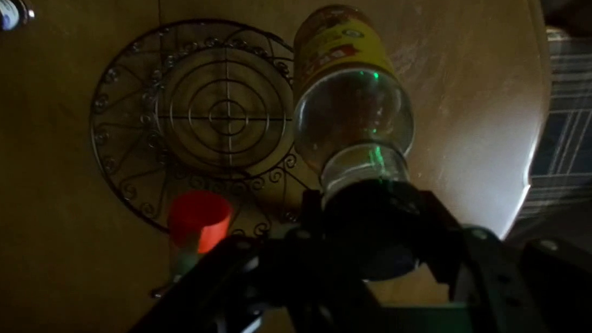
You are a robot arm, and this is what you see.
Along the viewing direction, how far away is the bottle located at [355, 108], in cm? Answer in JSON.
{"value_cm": 18.1}

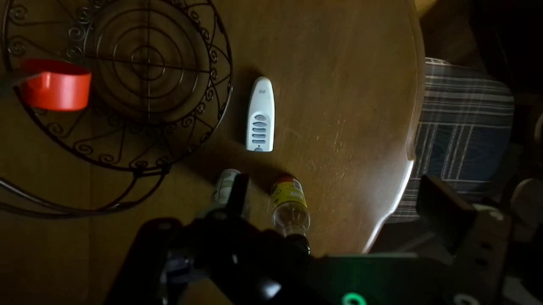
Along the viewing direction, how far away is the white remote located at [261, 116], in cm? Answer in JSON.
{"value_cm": 53.9}

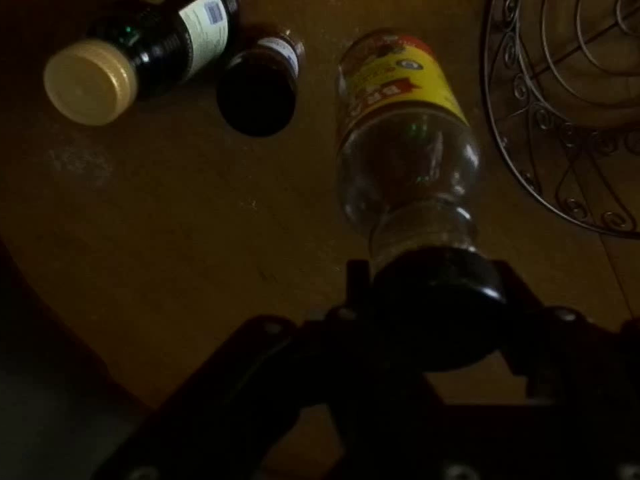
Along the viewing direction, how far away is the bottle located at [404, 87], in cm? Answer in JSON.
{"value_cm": 20.1}

